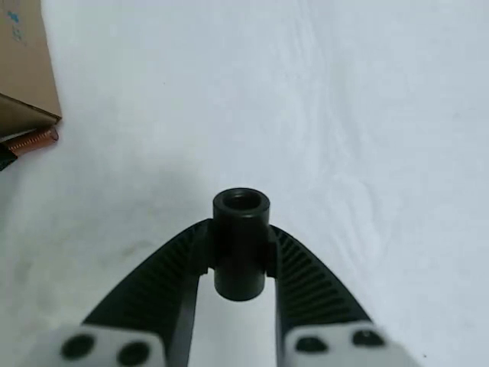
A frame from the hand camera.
Q: Hey, how wide's the short black cylindrical sleeve near (241,222)?
A: 2.0 cm.
Q: Quick question, how long is the short black cylindrical sleeve near (241,222)?
A: 4.4 cm.
